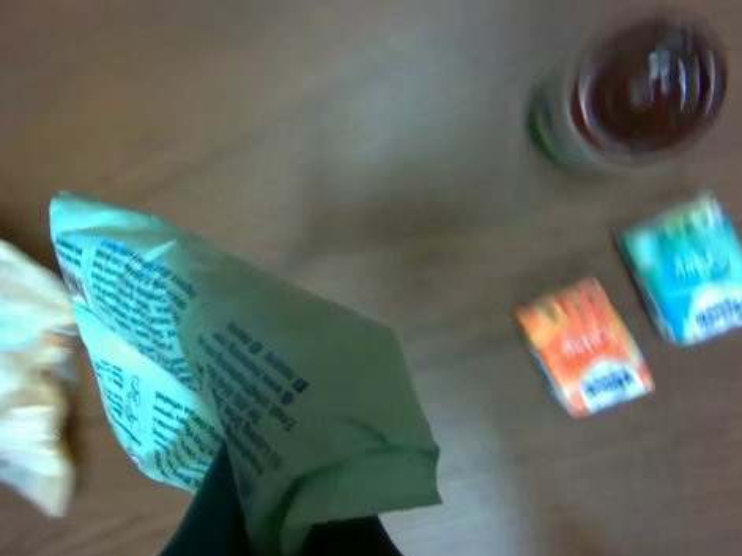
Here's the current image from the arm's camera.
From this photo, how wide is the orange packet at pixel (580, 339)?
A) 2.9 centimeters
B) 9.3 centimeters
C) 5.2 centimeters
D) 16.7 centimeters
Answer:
C
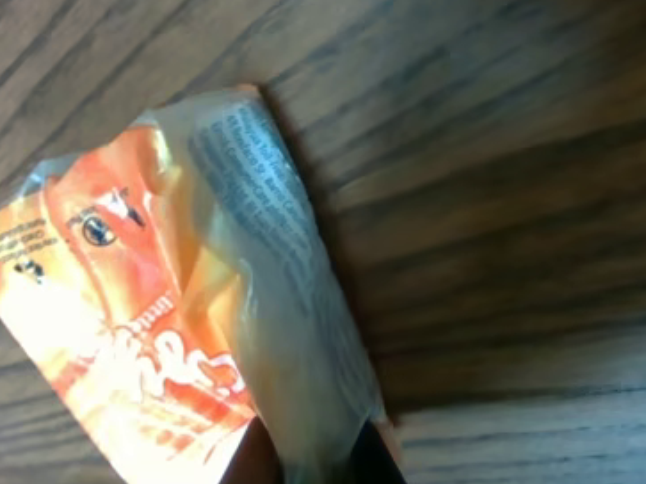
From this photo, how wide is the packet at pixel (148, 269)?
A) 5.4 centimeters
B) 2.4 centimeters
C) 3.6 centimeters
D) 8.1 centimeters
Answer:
A
